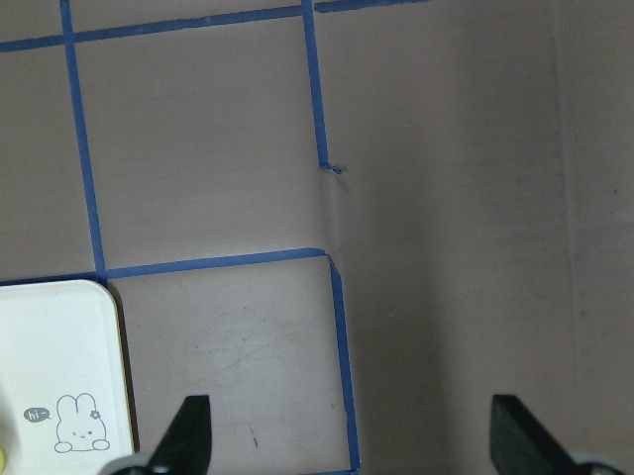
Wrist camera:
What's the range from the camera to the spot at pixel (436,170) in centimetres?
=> approximately 46.1 cm
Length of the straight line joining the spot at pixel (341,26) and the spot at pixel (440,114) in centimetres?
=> approximately 13.1 cm
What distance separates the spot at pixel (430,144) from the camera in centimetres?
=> approximately 46.0 cm
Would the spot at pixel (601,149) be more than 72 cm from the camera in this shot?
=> no
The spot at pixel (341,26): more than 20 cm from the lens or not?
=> yes
